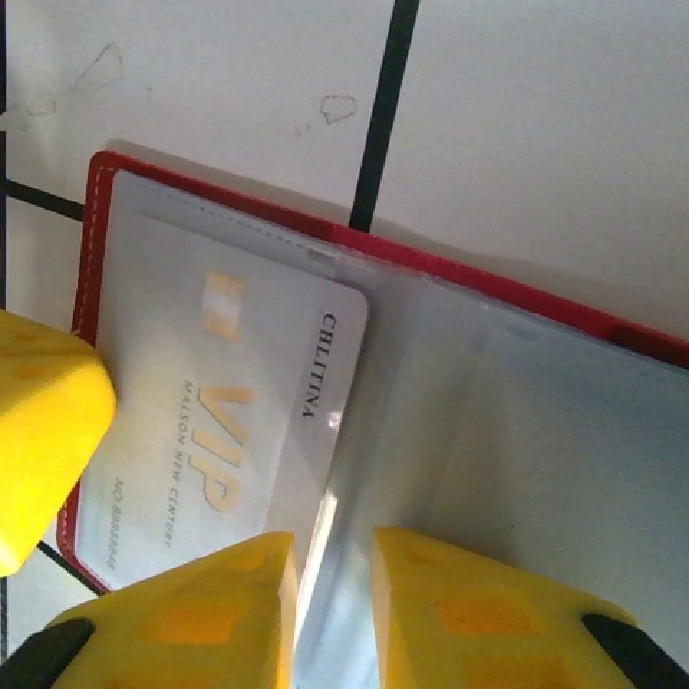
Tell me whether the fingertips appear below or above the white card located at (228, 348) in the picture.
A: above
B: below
B: below
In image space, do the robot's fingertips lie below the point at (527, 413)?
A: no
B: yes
B: yes
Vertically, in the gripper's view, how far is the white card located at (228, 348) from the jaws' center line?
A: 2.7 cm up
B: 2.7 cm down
A: 2.7 cm up
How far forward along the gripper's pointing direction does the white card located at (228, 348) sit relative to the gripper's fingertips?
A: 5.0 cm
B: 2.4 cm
B: 2.4 cm
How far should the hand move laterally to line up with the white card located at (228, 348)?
1.9 cm to the left.
